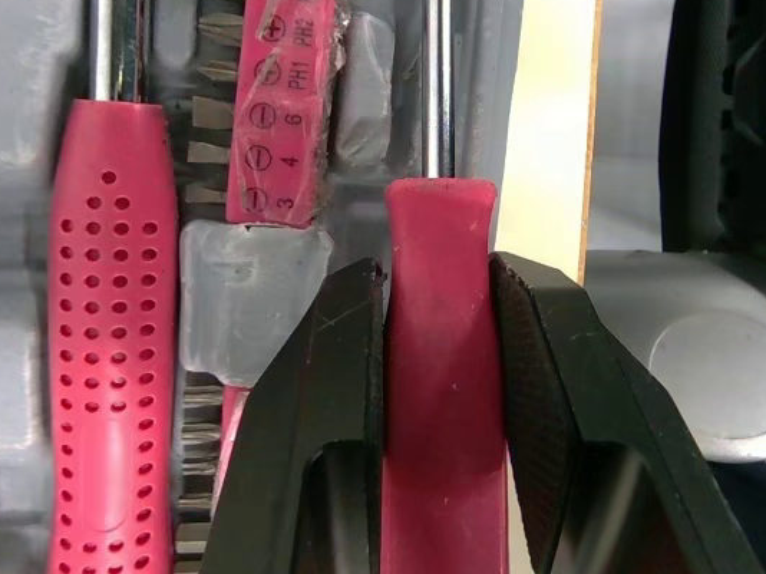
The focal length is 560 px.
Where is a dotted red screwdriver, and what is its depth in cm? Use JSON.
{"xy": [114, 316], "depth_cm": 9.6}
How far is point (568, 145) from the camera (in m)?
0.136
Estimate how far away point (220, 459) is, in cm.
10.6
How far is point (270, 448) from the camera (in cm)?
5.9
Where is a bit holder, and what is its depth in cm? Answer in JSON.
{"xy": [287, 88], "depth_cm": 10.3}
